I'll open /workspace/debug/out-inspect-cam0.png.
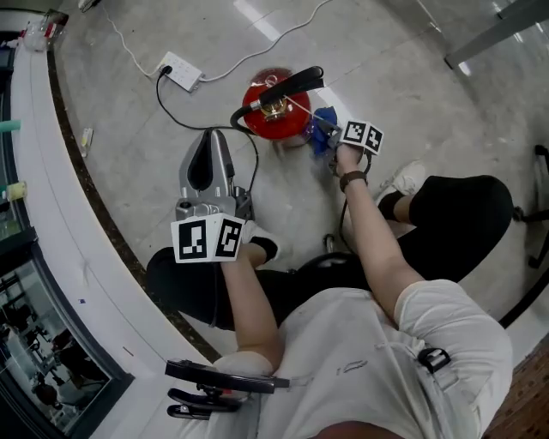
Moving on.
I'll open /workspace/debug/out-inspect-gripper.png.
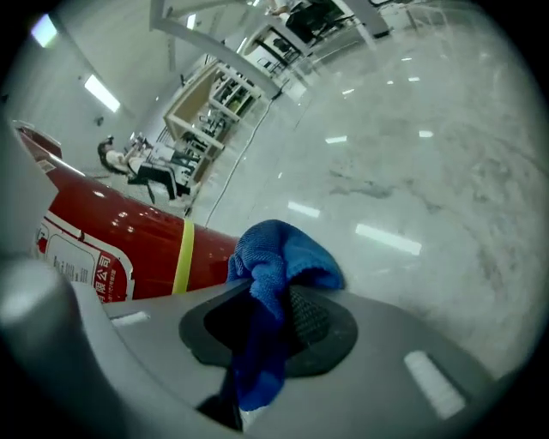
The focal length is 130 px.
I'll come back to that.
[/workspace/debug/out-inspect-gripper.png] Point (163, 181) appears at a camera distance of 1.2 m.
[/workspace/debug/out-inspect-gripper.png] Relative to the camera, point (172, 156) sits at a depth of 2.9 m.
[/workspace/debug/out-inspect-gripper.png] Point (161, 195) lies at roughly 2.2 m from the camera.
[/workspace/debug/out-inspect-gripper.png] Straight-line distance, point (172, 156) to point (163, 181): 2.6 m.
